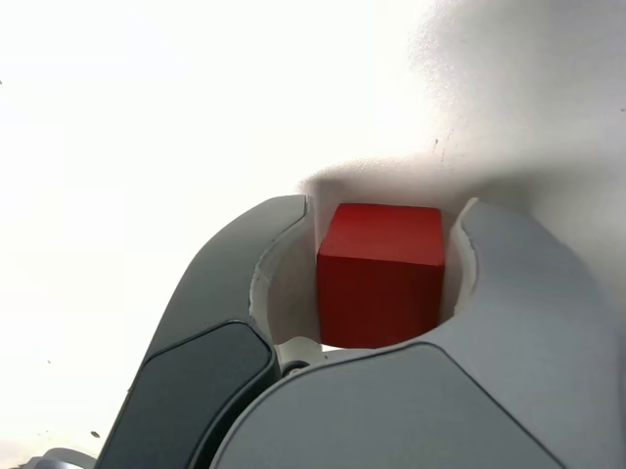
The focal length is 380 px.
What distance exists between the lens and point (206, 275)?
0.285 ft

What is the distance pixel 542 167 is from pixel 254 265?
4.17 inches

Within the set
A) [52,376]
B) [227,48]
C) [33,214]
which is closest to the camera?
[227,48]

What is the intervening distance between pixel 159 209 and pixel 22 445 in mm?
365

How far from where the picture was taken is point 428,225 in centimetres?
13.2

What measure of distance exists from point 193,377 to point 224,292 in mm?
20

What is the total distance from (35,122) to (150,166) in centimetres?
5.9

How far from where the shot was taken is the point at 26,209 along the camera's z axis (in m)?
0.206

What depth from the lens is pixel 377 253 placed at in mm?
118

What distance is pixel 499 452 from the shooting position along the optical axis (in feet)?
0.158

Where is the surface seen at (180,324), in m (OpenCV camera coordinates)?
(-0.026, 0.018, 0.076)

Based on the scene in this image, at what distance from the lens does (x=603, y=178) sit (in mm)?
127

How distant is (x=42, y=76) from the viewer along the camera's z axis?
0.162m

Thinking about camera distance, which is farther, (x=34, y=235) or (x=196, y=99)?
(x=34, y=235)

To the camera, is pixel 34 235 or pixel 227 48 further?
pixel 34 235

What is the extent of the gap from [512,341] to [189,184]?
0.476 ft

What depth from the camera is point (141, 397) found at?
0.209 ft

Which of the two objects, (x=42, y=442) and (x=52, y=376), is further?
(x=42, y=442)

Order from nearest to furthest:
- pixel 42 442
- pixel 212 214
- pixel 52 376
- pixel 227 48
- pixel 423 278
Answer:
pixel 423 278, pixel 227 48, pixel 212 214, pixel 52 376, pixel 42 442

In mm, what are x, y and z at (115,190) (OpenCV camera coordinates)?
(-94, -22, 183)

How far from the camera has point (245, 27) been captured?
0.431 feet

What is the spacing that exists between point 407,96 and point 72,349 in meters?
0.273

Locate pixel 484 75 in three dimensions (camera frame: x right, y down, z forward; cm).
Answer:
(5.6, -5.1, 12.1)
